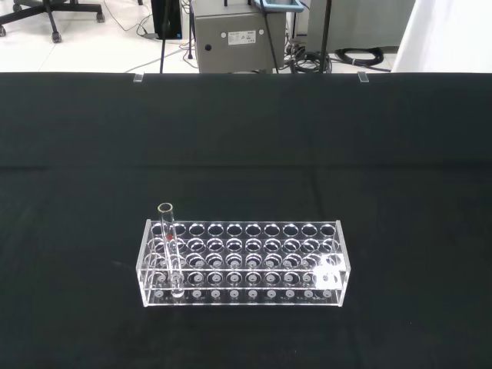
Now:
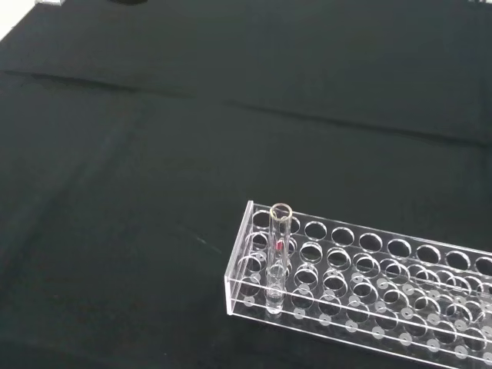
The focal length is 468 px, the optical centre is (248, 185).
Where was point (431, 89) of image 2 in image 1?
[271, 134]
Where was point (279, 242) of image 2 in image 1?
[169, 233]
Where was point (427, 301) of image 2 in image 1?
[281, 263]
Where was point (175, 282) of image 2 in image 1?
[100, 294]
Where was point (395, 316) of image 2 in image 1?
[261, 277]
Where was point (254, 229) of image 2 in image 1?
[154, 236]
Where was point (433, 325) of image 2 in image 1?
[287, 277]
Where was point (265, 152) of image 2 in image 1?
[156, 195]
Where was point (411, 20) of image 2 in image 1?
[251, 91]
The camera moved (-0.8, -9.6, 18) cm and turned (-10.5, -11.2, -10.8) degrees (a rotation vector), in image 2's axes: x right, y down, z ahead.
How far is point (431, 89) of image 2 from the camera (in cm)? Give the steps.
Match in image 1: (271, 134)
Lens distortion: small
Corrected for the turn = (271, 134) rotated by (10.5, 11.2, 10.8) degrees = (386, 56)
Disparity in x = 386 - 431 = -45 px
Pixels from centre = 386 - 248 = 138 px
Depth = (focal length * move right - pixels from centre * move ahead) / disparity = (468 * (-0.8) - 138 * 18) / (-45) = (-374.4 - 2484) / (-45) = -2858.4 / (-45) = 63.5 cm
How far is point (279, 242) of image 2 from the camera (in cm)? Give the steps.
Match in image 1: (169, 233)
Lens distortion: small
Corrected for the turn = (169, 233) rotated by (10.5, 11.2, 10.8) degrees = (262, 140)
Disparity in y = 140 - 242 = -102 px
Pixels from centre = 140 - 185 = -45 px
Depth = (focal length * move down - pixels from centre * move ahead) / disparity = (468 * (-9.6) - (-45) * 18) / (-102) = (-4492.8 - (-810)) / (-102) = -3682.8 / (-102) = 36.1 cm
